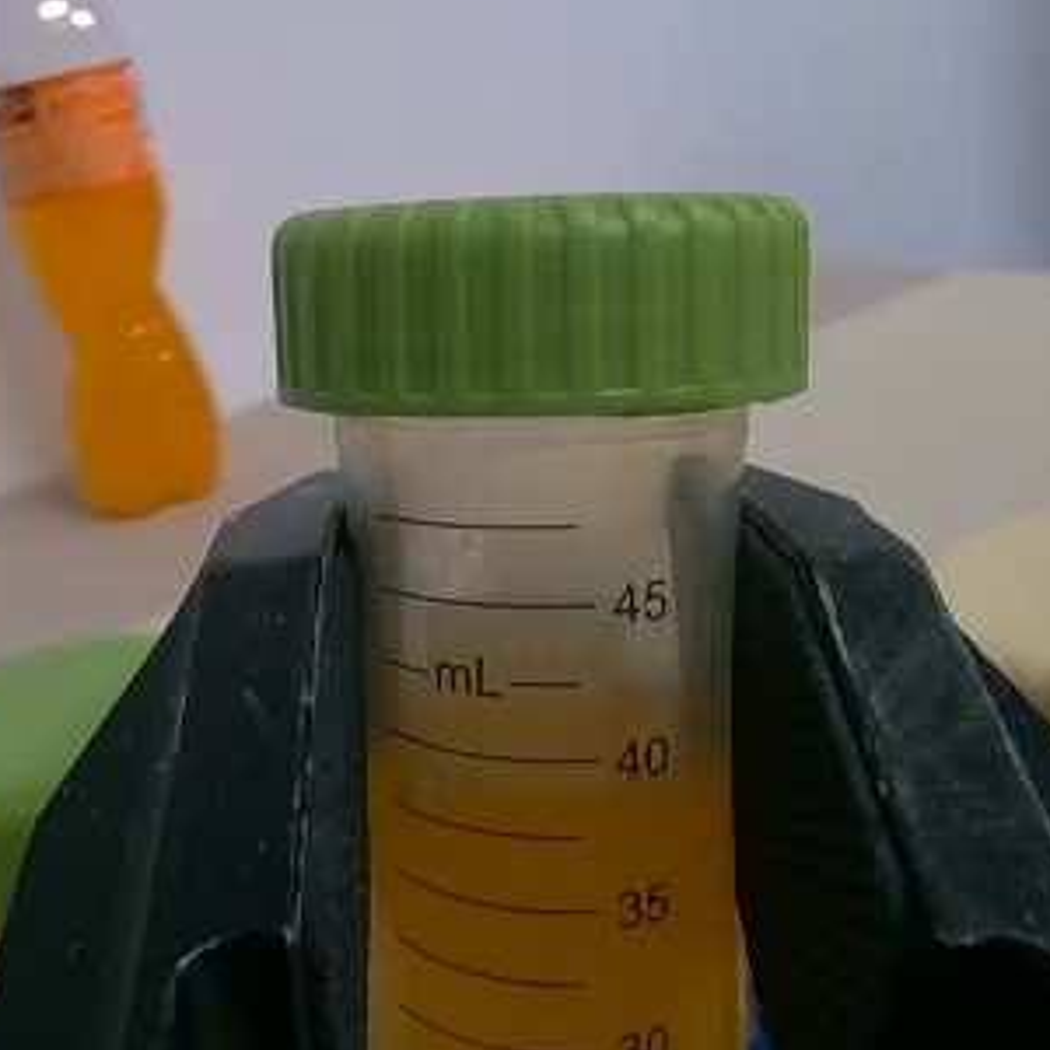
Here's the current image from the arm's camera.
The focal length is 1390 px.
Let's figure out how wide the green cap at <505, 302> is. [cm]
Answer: 1 cm.
